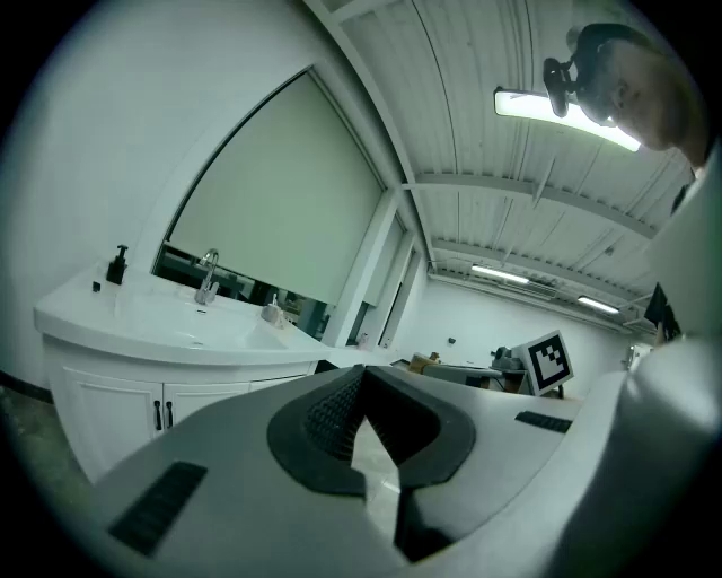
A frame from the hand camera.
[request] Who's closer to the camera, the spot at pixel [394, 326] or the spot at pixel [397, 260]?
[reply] the spot at pixel [397, 260]
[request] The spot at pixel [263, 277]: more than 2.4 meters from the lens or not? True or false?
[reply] false
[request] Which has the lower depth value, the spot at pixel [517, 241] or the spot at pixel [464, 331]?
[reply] the spot at pixel [517, 241]
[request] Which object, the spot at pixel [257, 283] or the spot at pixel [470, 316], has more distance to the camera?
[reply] the spot at pixel [470, 316]
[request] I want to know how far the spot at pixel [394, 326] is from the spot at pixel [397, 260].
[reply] 1.42 meters
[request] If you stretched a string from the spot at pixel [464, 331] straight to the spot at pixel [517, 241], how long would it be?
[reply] 2.64 meters
